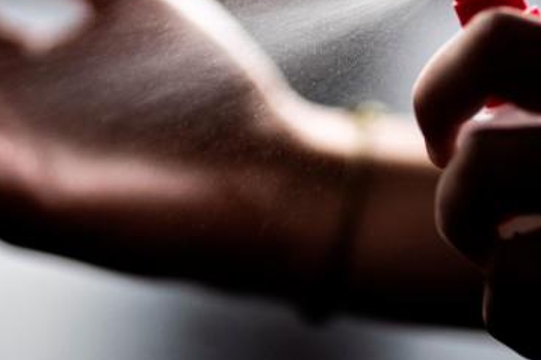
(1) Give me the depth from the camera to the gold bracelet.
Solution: 349 mm
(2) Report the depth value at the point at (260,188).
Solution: 335 mm
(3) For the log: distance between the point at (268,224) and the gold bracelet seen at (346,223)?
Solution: 20 mm
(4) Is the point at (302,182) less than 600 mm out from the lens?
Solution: Yes
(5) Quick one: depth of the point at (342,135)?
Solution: 351 mm
